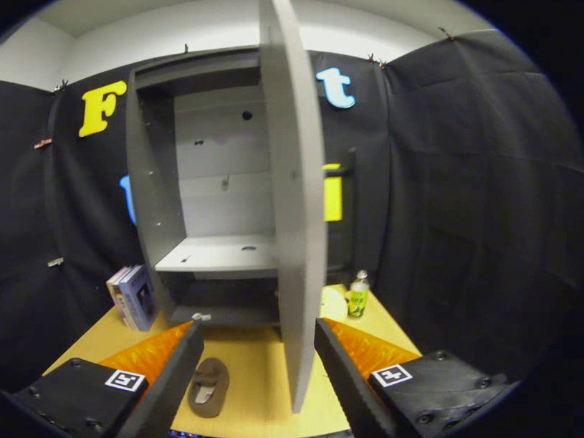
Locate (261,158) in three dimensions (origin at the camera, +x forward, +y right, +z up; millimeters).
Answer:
(762, -97, 233)

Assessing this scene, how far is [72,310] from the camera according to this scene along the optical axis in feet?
2.44

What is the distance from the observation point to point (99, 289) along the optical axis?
849 mm

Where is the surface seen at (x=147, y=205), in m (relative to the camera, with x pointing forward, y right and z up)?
(0.524, -0.369, 0.043)

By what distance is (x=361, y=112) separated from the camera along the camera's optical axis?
1033 mm

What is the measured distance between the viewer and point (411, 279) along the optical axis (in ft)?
3.56

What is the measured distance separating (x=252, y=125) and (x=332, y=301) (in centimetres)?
74.8

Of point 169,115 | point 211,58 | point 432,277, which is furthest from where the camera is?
point 432,277

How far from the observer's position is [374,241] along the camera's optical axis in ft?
3.85

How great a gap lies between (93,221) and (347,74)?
4.888ft

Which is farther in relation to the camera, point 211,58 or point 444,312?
point 444,312

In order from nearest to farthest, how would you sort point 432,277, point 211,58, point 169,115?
point 211,58
point 169,115
point 432,277

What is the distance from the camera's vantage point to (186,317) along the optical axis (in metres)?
0.60

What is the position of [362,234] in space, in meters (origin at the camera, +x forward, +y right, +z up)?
(1.158, 0.363, -0.089)

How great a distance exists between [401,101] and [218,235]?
1.14 meters

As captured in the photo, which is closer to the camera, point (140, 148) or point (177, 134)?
point (140, 148)

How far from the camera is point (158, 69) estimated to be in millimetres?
412

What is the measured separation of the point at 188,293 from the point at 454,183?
1.16 m

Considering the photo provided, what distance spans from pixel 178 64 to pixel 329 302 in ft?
3.13

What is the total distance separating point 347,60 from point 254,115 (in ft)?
2.51

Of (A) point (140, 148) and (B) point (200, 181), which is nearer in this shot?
(A) point (140, 148)

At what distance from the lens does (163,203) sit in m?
0.61

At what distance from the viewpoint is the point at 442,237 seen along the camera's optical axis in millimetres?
905
